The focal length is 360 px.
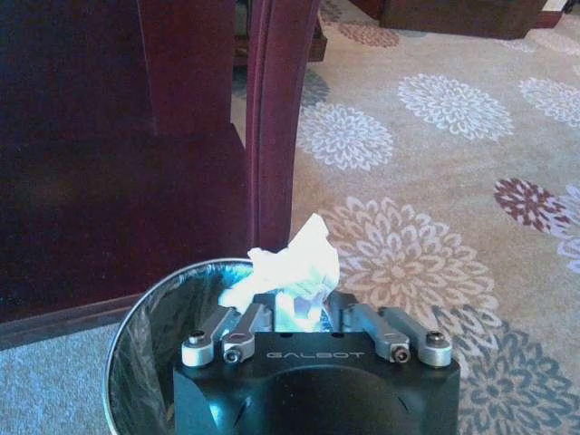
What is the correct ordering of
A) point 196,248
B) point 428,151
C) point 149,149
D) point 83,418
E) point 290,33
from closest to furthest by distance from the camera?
point 290,33 < point 83,418 < point 196,248 < point 149,149 < point 428,151

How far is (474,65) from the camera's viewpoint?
1592 millimetres

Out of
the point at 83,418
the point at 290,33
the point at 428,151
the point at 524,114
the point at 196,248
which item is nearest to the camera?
the point at 290,33

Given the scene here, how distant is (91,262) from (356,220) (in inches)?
21.95

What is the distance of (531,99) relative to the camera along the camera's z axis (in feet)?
4.745

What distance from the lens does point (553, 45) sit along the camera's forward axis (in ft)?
6.404

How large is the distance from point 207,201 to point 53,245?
27.6 cm

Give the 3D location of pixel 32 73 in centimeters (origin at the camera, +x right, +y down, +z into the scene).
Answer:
(-46.9, -26.8, 64.9)

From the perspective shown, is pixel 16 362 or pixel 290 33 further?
pixel 16 362

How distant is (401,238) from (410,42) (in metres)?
1.263

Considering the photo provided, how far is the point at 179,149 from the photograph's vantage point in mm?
804

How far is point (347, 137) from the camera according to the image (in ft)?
3.478

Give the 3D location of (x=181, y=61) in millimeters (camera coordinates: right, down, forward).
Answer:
(-216, -326, 729)

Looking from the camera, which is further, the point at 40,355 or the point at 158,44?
the point at 158,44

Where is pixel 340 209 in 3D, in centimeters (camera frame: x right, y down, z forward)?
(13.0, -2.2, 85.6)

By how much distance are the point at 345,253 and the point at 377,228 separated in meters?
0.116

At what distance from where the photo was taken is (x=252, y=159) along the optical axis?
0.511 meters

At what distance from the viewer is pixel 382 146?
1059 millimetres

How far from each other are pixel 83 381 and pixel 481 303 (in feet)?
2.448

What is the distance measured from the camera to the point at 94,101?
0.722 m

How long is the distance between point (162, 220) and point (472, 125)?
1093mm

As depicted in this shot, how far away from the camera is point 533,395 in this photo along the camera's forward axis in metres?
0.617

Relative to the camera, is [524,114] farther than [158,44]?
Yes
